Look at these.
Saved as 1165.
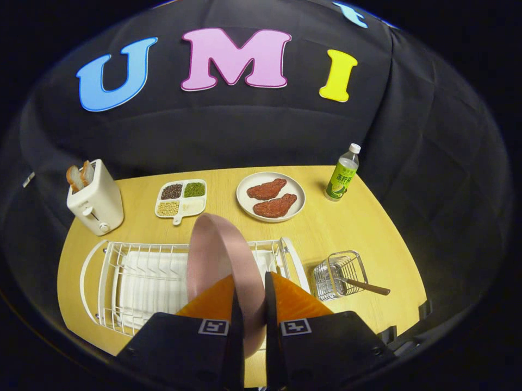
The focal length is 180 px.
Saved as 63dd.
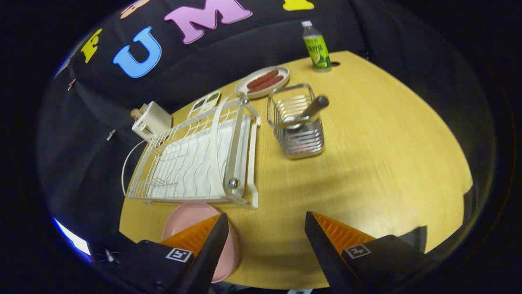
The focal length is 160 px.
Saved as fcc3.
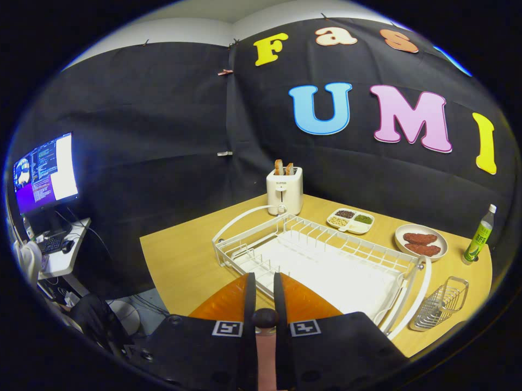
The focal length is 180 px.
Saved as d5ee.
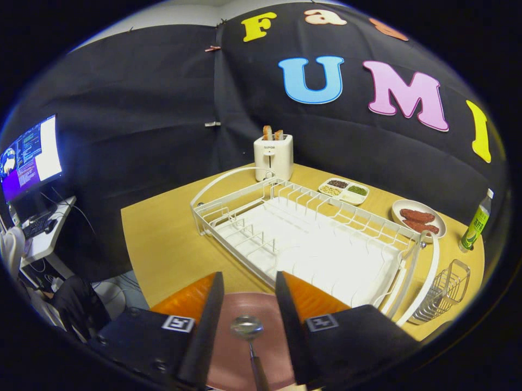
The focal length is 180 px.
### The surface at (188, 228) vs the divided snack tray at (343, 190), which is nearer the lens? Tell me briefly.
The closer one is the surface at (188, 228).

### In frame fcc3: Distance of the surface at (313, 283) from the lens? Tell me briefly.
The surface at (313, 283) sits about 31.7 cm away.

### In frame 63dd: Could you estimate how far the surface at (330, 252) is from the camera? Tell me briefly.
6.9 cm, roughly.

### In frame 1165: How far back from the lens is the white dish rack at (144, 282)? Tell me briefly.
Estimated at 28.4 cm.

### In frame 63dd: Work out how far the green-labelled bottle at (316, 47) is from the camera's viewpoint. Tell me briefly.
Close to 34.8 cm.

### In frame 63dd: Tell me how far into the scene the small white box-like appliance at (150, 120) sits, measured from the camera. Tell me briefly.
52.3 cm, roughly.

